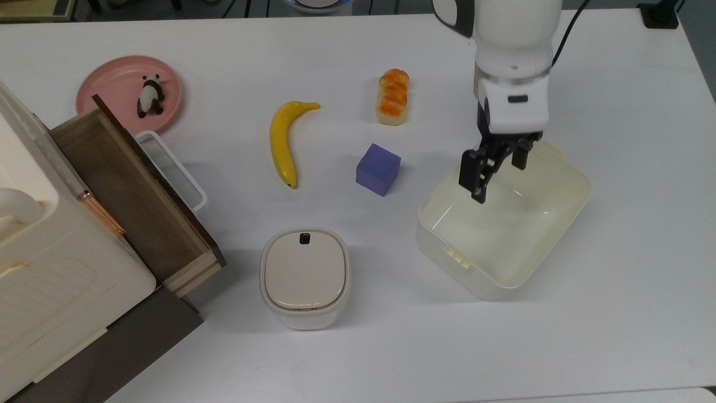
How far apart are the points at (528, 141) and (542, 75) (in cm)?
15.1
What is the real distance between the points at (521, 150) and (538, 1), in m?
0.281
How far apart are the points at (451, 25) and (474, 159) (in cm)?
17.0
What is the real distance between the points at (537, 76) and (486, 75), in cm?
5.5
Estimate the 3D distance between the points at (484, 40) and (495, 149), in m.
0.161
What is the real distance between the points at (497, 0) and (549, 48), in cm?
9.1
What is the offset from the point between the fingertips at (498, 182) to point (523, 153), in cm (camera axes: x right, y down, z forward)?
3.3, -4.3, -1.3
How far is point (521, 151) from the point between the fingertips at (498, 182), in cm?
5.7
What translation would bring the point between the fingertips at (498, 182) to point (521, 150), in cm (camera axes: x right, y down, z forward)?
3.0, -4.7, -1.2
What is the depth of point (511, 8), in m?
0.504
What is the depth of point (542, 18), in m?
0.510
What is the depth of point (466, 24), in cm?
57.2
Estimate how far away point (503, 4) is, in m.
0.506
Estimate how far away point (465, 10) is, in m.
0.559
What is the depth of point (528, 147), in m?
0.724
